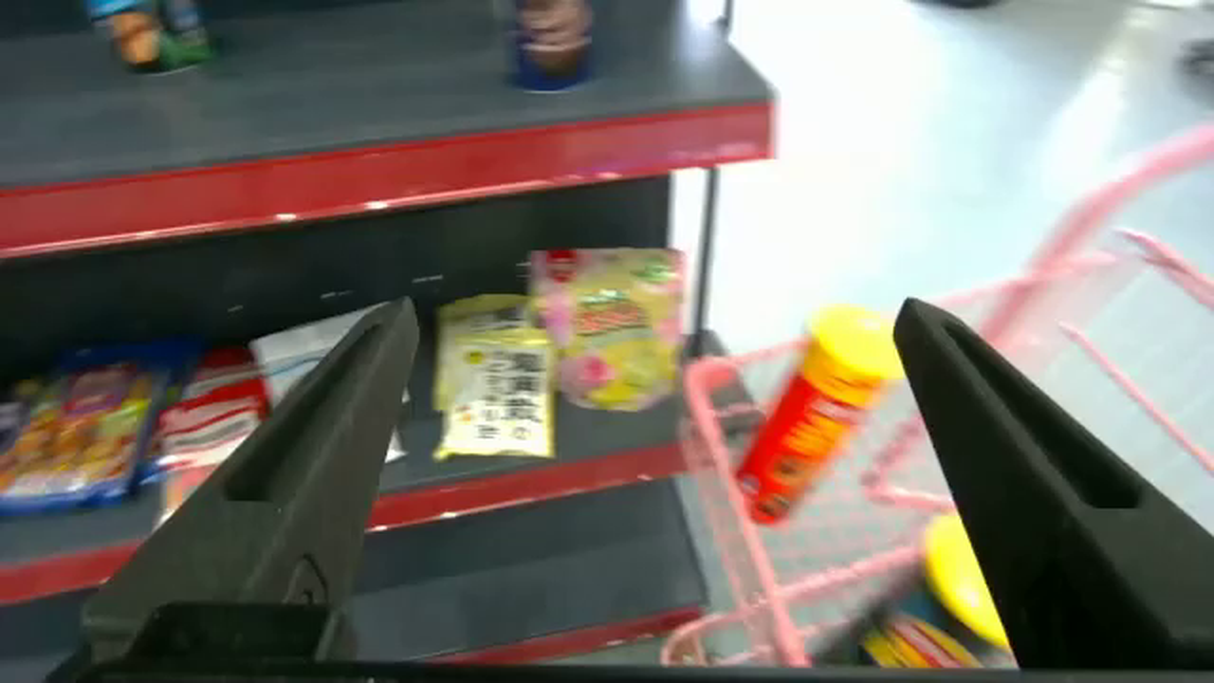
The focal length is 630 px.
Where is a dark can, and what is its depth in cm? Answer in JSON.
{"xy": [551, 44], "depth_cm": 40.0}
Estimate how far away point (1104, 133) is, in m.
2.00
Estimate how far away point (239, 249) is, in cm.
78.5
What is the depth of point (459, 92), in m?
0.44
